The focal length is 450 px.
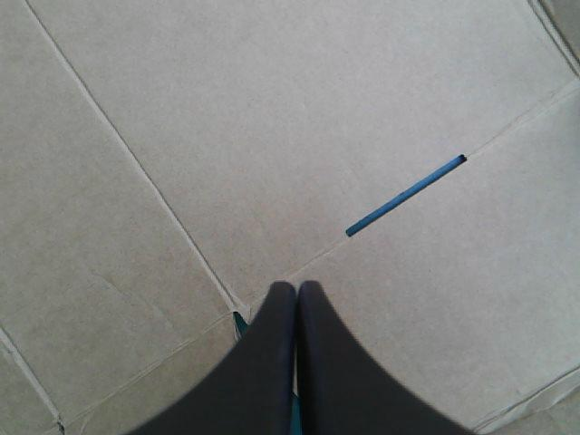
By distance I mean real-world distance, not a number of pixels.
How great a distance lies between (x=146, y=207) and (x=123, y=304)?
0.150 ft

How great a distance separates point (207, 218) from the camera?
20.1cm

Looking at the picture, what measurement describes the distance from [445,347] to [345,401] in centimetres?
14.8

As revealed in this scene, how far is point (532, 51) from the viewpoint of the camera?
0.617 ft

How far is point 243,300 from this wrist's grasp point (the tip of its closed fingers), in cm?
8.4

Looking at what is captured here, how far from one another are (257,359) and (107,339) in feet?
0.499

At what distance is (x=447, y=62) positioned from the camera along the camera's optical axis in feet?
0.625

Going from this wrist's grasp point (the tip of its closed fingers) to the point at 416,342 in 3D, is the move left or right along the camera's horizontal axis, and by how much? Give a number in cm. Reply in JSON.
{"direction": "right", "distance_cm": 5.5}

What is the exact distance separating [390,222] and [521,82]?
0.080 m

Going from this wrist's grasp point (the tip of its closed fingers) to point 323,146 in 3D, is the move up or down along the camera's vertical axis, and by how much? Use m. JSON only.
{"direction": "up", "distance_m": 0.054}

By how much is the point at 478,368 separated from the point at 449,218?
6.7cm

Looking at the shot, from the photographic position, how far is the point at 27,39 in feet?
0.656

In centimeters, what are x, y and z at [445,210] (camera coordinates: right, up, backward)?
(6.8, -0.6, -19.5)

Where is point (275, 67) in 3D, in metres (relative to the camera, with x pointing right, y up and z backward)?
(-0.006, 0.056, -0.195)

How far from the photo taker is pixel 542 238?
0.634 ft

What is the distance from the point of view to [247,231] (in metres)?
0.200

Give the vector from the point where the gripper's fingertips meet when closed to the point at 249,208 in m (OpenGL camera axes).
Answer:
(-0.019, 0.027, -0.077)

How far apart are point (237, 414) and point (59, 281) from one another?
173 millimetres

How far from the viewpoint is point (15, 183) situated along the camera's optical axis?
0.204m

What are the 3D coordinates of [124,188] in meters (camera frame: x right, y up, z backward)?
(-0.074, 0.004, -0.202)

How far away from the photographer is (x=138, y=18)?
19.7cm

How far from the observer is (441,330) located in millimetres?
198
